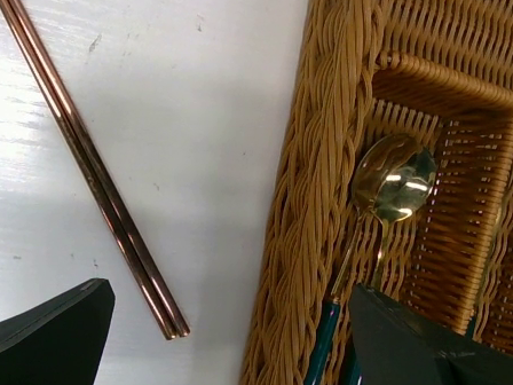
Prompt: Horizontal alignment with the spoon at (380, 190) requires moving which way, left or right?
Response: right

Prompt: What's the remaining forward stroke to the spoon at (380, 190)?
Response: around 0.091 m

